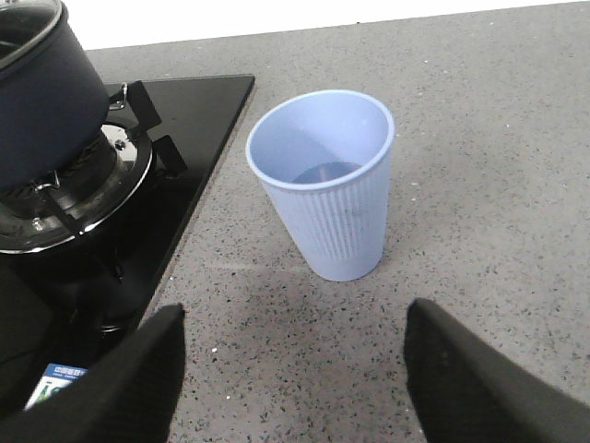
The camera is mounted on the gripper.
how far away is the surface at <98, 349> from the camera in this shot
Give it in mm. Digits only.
306
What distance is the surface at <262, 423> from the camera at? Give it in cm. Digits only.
25.7
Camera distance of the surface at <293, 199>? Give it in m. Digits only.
0.232
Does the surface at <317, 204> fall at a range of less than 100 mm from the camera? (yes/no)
no
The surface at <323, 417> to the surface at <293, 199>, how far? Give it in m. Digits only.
0.123
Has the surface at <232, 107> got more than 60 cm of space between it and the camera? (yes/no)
no
